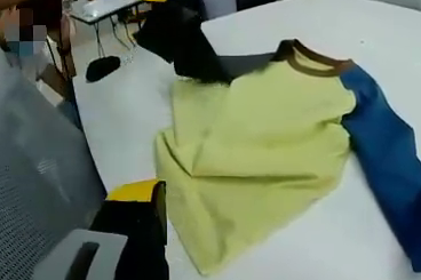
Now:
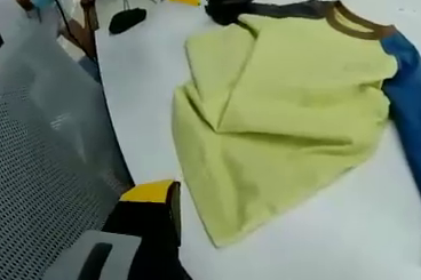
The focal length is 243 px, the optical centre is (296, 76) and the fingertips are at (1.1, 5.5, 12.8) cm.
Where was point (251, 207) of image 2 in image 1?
[229, 240]
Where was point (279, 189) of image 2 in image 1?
[253, 222]
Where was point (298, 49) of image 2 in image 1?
[263, 94]
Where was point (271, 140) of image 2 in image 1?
[242, 181]
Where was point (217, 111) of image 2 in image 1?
[191, 158]
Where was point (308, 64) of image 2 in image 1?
[272, 108]
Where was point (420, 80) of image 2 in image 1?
[379, 110]
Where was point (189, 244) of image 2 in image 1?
[177, 272]
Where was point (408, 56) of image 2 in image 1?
[367, 89]
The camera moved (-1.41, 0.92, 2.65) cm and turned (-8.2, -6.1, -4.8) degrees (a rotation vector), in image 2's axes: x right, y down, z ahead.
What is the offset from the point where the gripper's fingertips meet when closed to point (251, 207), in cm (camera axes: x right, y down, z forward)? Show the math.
In image 1: (229, 240)
Lens distortion: too large to triangulate
Depth ≈ 16.9 cm
Right of the camera ≈ -3.6 cm
Down from the camera ≈ 10.3 cm
From the fingertips = (right, down, depth) − fingertips = (-3.6, 10.3, 16.9) − (1.1, 5.5, 12.8) = (-4.7, 4.8, 4.1) cm
Would closing now pinch that exact spot? no
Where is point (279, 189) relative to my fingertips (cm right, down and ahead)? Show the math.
In image 1: (253, 222)
Lens distortion: too large to triangulate
Depth ≈ 18.3 cm
Right of the camera ≈ -1.4 cm
Down from the camera ≈ 9.2 cm
From the fingertips = (right, down, depth) − fingertips = (-1.4, 9.2, 18.3) − (1.1, 5.5, 12.8) = (-2.5, 3.7, 5.5) cm
Would closing now pinch that exact spot? no
